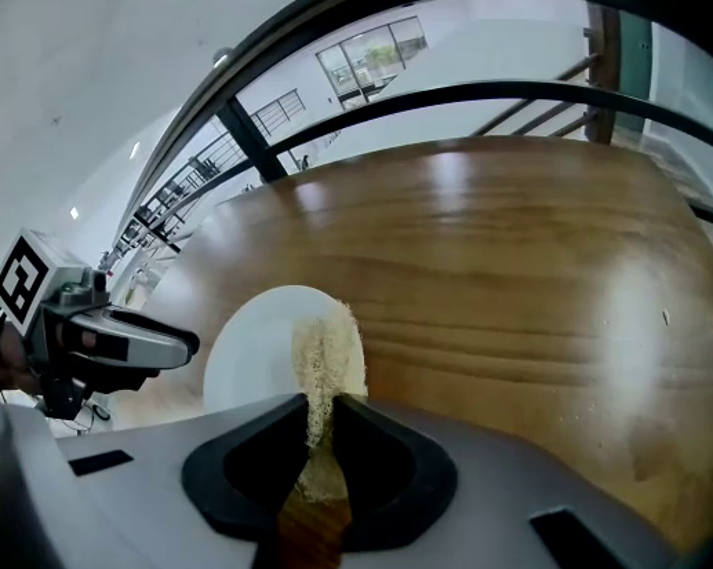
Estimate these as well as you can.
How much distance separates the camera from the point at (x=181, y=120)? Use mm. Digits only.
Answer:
320
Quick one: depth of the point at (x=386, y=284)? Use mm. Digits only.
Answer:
184
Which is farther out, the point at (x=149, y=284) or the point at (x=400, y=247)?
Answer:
point at (x=149, y=284)
